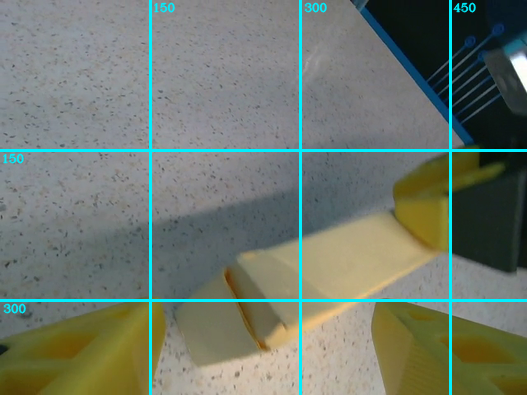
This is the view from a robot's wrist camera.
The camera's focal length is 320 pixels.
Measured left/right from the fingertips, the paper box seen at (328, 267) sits 3.0 centimeters to the right.
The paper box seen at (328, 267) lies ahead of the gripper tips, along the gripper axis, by 6.0 centimeters.
